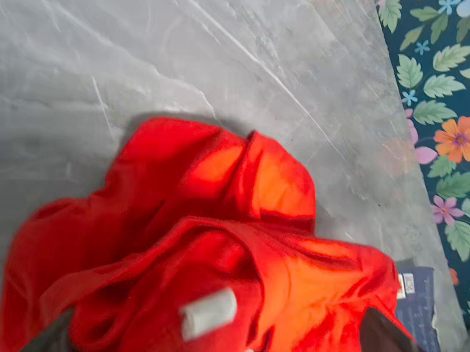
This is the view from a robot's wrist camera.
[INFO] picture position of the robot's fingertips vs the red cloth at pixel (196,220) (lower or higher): Lower.
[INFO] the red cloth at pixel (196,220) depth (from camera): 14.7 cm.
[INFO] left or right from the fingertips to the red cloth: Left.
